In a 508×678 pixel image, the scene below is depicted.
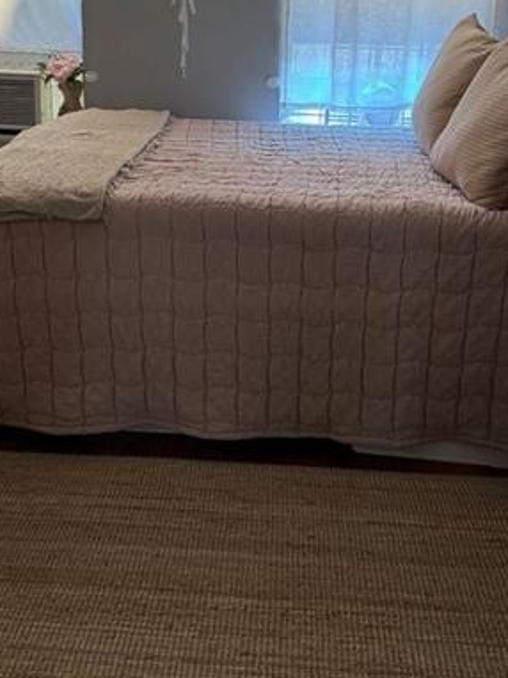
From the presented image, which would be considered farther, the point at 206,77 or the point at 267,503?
the point at 206,77

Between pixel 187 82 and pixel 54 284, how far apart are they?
188cm

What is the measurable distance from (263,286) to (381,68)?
1815 millimetres

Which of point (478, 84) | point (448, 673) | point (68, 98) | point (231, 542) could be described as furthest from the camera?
point (68, 98)

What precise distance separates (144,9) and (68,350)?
6.64 ft

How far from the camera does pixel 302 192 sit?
2420mm

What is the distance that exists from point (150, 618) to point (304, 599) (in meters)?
0.32

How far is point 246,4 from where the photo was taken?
3788mm

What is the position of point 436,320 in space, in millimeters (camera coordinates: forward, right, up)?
(2348, 459, 51)

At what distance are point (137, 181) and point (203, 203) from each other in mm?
266

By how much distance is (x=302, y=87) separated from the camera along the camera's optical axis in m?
3.87

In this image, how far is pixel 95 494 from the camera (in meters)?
2.29

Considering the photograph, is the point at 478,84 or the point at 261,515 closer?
the point at 261,515

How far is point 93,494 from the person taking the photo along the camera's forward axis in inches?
90.2

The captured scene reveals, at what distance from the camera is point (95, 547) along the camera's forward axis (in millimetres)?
2092

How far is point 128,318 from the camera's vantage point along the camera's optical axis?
2.38m

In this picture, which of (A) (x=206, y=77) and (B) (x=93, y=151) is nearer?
(B) (x=93, y=151)

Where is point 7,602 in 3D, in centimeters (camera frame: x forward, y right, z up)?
(191, -51, -54)

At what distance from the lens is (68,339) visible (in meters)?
2.40

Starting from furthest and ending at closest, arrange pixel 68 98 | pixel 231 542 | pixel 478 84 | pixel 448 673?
pixel 68 98
pixel 478 84
pixel 231 542
pixel 448 673

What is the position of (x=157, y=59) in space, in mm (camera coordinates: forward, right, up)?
(3891, -424, 1227)

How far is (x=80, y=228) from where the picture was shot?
2318mm

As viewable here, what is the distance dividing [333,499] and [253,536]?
263 mm
